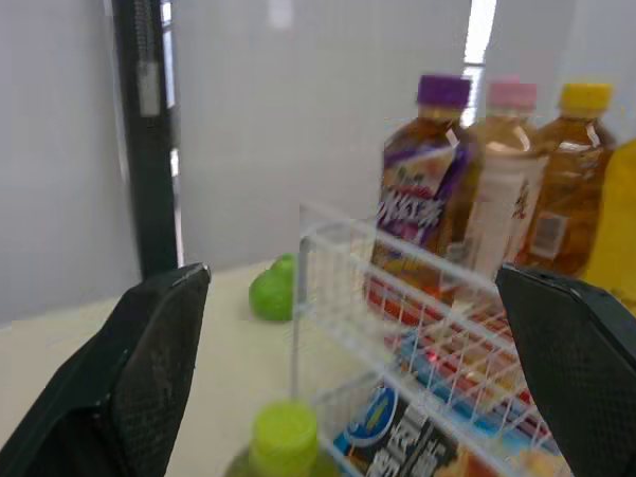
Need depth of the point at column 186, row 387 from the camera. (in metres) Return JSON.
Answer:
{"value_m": 0.083}
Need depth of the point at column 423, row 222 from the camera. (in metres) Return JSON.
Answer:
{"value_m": 0.238}
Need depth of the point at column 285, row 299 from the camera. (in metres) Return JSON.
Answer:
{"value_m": 0.522}
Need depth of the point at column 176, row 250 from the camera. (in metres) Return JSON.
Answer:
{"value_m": 0.741}
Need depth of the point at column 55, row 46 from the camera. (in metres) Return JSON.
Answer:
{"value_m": 0.560}
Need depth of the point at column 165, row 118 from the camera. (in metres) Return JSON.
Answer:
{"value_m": 0.654}
